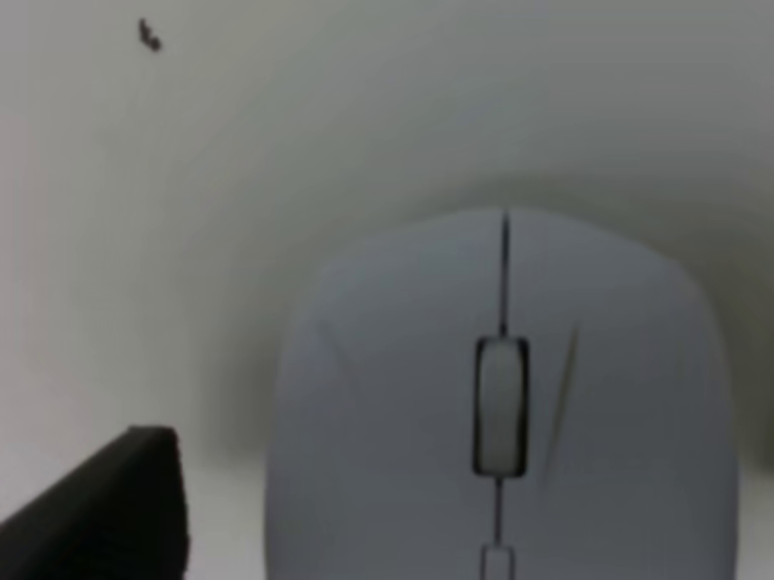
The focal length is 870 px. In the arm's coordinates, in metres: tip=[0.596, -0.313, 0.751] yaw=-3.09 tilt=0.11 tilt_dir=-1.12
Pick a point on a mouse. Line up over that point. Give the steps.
Mouse: at (503, 407)
Spot straight below the gripper: (478, 455)
Gap right in the picture ≈ 0.003 m
Gap up in the picture ≈ 0.013 m
Picture right, in the arm's axes = (cos(yaw), sin(yaw)) = (cos(-3.09), sin(-3.09)) = (-0.999, -0.052)
Picture up, in the arm's axes = (-sin(yaw), cos(yaw)) = (0.052, -0.999)
Move = gap right · picture right + gap up · picture up = 0.003 · (-0.999, -0.052) + 0.013 · (0.052, -0.999) = (-0.002, -0.013) m
Target = tip + move = (0.596, -0.313) + (-0.002, -0.013) = (0.594, -0.326) m
Length of the move = √((-0.002)² + (-0.013)²) = 0.013 m
Lined up already (within 0.02 m)? 0.013 < 0.02, so yes
